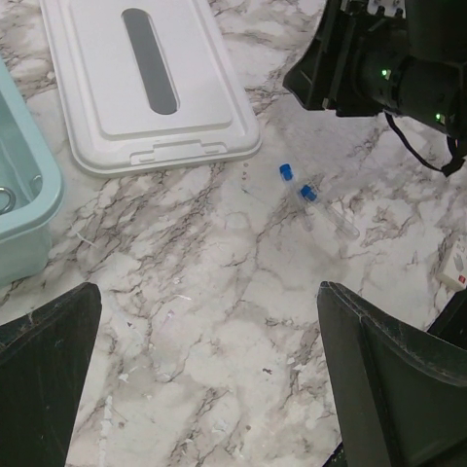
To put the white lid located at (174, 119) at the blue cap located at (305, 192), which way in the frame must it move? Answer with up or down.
down
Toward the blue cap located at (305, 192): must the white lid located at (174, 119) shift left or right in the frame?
right
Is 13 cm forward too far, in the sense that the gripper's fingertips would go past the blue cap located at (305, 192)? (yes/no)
No
